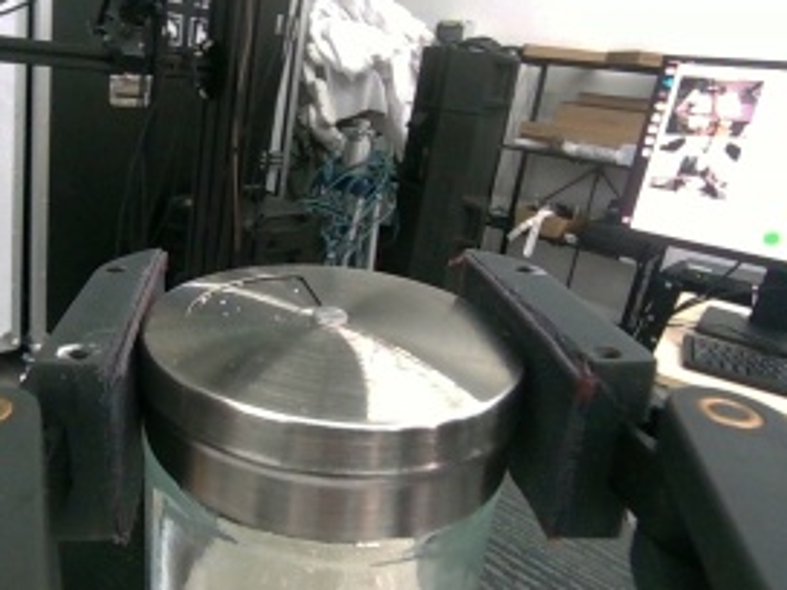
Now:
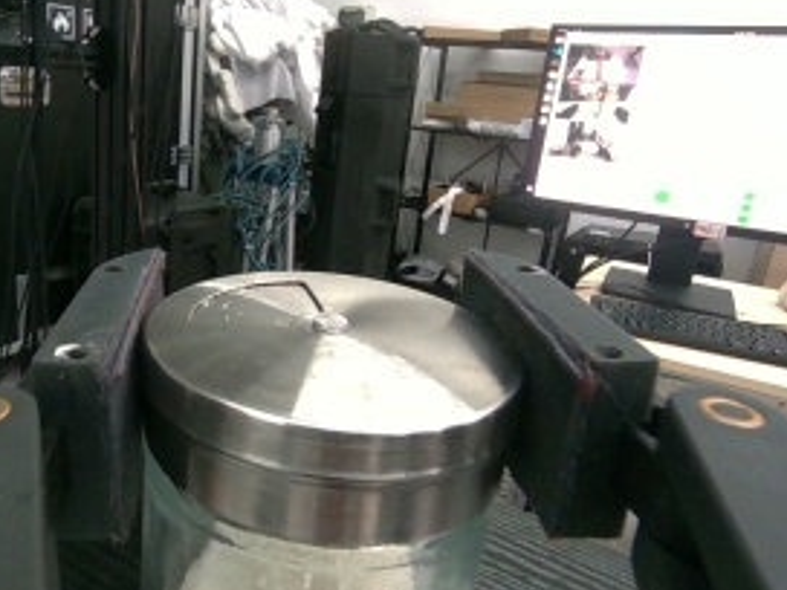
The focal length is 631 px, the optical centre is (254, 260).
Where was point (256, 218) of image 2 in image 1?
[339, 227]
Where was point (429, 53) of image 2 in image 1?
[528, 71]
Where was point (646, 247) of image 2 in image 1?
[751, 288]
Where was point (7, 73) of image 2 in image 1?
[117, 77]
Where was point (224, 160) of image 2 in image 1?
[311, 168]
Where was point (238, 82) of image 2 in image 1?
[332, 92]
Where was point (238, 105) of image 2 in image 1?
[330, 115]
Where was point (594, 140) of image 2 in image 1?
[704, 176]
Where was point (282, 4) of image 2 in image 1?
[380, 16]
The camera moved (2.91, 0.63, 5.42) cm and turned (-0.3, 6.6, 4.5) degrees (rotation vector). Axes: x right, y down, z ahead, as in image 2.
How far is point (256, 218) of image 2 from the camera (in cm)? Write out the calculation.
Same point in image 1: (339, 227)
Lens distortion: small
Corrected for the turn = (339, 227) rotated by (0.3, -6.6, -4.5) degrees = (263, 220)
Parallax in x = 263 - 256 = 7 px, too small to triangulate
Depth by eye ~ 218.2 cm
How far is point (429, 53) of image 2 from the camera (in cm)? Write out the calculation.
Same point in image 1: (528, 71)
Lens distortion: small
Corrected for the turn = (528, 71) rotated by (0.3, -6.6, -4.5) degrees = (431, 58)
Parallax in y = 58 - 53 = 5 px, too small to triangulate
Depth by eye ~ 299.9 cm
